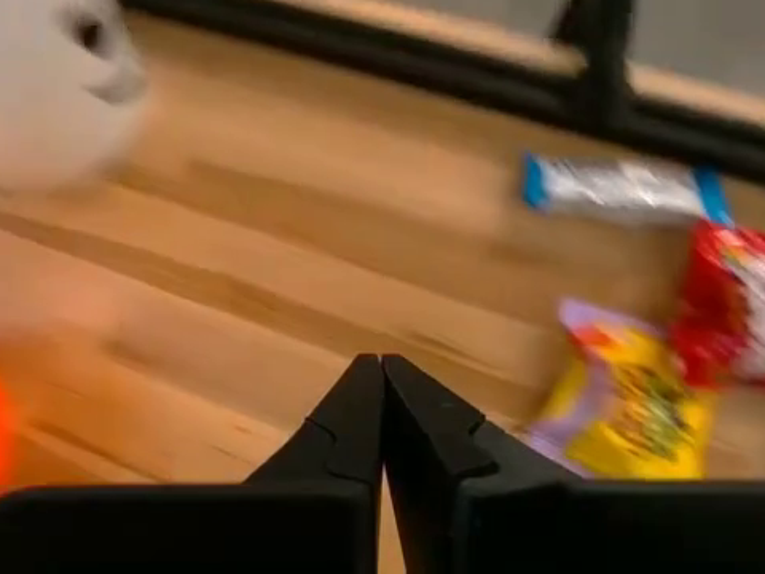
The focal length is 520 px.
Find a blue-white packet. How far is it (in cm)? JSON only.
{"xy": [625, 192], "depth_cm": 23.0}
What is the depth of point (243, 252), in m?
0.265
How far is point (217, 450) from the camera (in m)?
0.253
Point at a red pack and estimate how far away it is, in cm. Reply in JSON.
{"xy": [753, 279], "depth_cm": 21.7}
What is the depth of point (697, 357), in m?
0.218
